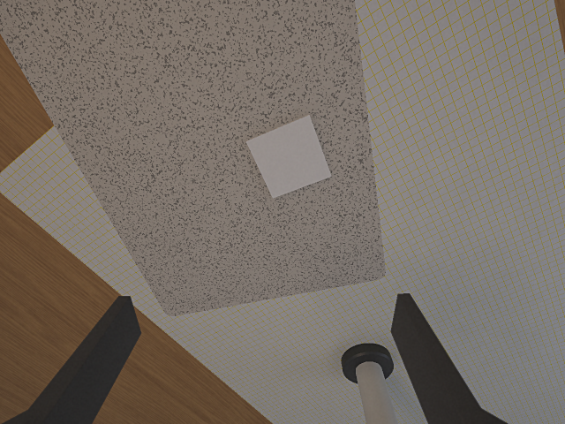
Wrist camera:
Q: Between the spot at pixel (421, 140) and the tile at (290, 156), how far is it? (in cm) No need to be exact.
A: I'd say 16 centimeters.
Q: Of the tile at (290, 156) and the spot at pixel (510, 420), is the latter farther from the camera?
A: Yes.
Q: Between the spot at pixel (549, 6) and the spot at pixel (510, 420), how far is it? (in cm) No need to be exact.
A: approx 75 centimeters
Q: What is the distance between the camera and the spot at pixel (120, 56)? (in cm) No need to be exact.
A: I'd estimate 32 centimeters.
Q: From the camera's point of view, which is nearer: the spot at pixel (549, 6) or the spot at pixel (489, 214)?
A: the spot at pixel (549, 6)
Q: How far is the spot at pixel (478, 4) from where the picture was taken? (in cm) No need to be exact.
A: The camera is 30 centimeters from the spot at pixel (478, 4).
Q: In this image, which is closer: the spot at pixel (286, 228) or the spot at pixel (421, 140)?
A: That's the spot at pixel (421, 140).
